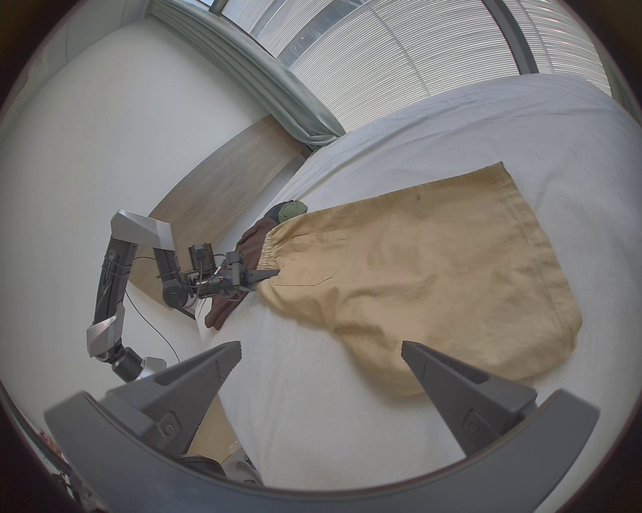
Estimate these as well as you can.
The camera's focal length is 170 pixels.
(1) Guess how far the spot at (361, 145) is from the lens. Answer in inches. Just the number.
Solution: 25.2
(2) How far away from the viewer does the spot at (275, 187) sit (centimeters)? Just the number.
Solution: 112.3
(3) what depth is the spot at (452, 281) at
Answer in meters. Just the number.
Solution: 0.154
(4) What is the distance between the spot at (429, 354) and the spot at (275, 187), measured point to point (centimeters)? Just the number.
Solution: 123.3
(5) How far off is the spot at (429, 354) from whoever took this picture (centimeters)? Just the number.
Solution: 6.9
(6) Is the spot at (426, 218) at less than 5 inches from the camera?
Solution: no
